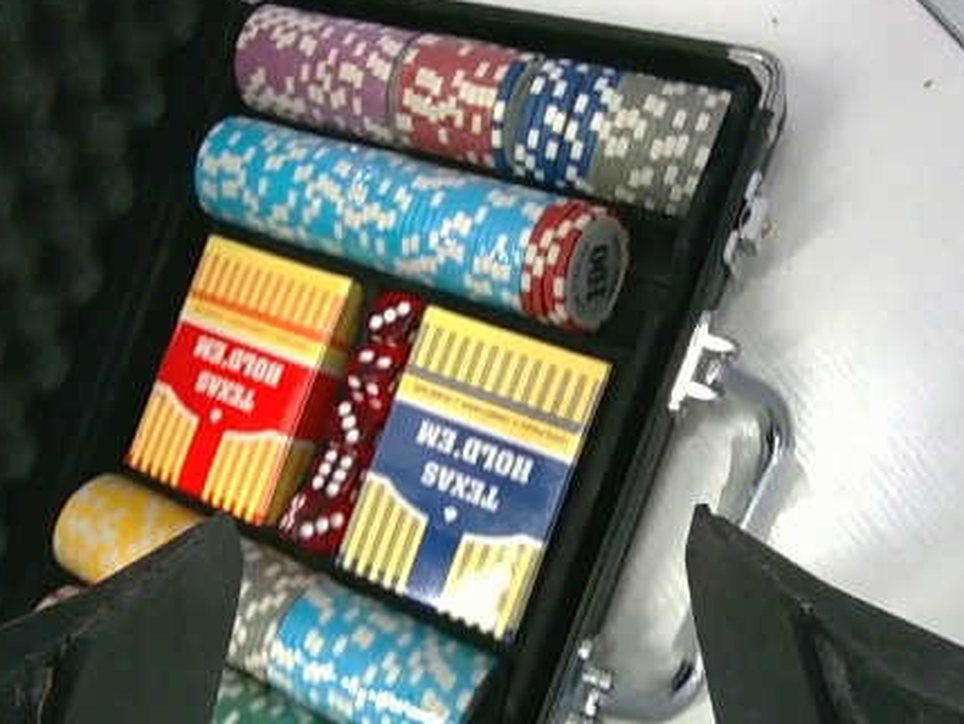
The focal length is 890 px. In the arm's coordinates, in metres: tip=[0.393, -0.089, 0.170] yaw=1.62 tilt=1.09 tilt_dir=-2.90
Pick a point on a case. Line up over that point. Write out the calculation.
Case: at (5, 75)
Where the gripper would land: (629, 560)
Gap right in the picture ≈ -0.175 m
Gap up in the picture ≈ 0.155 m
Picture right, in the arm's axes = (cos(yaw), sin(yaw)) = (cos(1.62), sin(1.62)) = (-0.049, 0.999)
Picture up, in the arm's axes = (-sin(yaw), cos(yaw)) = (-0.999, -0.049)
Move = gap right × picture right + gap up × picture up = -0.175 × (-0.049, 0.999) + 0.155 × (-0.999, -0.049) = (-0.146, -0.182) m
New position = tip + move = (0.393, -0.089) + (-0.146, -0.182) = (0.247, -0.271) m
Distance to move = √((-0.146)² + (-0.182)²) = 0.233 m
Lined up before the move (within 0.02 m)? 0.233 ≥ 0.02, so no
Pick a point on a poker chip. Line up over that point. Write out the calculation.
Poker chip: at (353, 659)
Where the gripper would land: (629, 560)
Gap right in the picture ≈ -0.082 m
Gap up in the picture ≈ -0.028 m
Picture right, in the arm's axes = (cos(yaw), sin(yaw)) = (cos(1.62), sin(1.62)) = (-0.049, 0.999)
Picture up, in the arm's axes = (-sin(yaw), cos(yaw)) = (-0.999, -0.049)
Move = gap right × picture right + gap up × picture up = -0.082 × (-0.049, 0.999) + (-0.028) × (-0.999, -0.049) = (0.032, -0.081) m
New position = tip + move = (0.393, -0.089) + (0.032, -0.081) = (0.425, -0.170) m
Distance to move = √(0.032² + (-0.081)²) = 0.087 m
Lined up before the move (within 0.02 m)? 0.087 ≥ 0.02, so no
